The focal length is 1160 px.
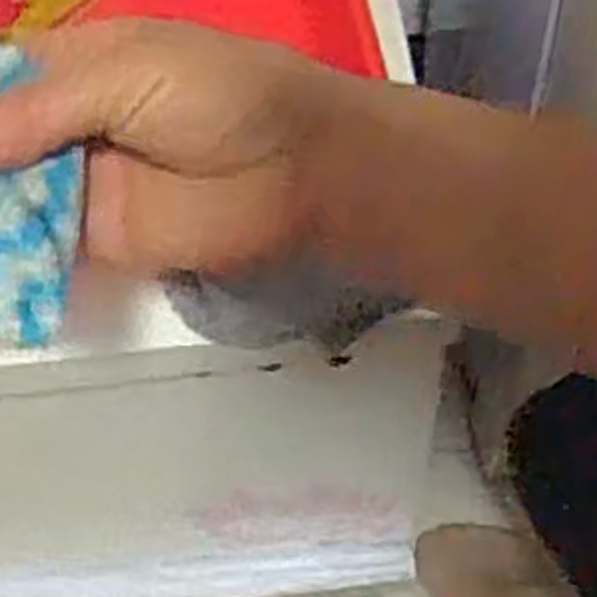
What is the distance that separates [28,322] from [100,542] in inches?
18.36

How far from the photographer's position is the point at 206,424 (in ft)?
2.447

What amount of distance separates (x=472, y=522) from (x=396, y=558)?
0.425 ft

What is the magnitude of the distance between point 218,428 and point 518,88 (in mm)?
417

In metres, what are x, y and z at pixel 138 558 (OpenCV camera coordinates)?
(-0.104, 0.170, 0.744)

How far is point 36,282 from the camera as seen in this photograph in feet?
0.978

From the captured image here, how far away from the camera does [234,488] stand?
752mm

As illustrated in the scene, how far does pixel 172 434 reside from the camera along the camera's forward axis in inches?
29.25

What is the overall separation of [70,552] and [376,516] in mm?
201

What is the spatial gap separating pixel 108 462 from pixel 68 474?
1.03 inches

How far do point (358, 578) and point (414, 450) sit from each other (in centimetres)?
9.2

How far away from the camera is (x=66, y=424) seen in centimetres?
72.9

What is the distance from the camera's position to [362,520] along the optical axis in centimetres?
75.9

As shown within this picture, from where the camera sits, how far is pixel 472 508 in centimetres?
86.6

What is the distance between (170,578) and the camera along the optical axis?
745 mm

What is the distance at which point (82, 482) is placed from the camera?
736 millimetres

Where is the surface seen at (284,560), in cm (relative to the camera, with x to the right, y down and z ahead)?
(-0.9, 17.2, 75.0)

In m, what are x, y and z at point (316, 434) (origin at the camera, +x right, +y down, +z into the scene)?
(0.012, 0.090, 0.757)
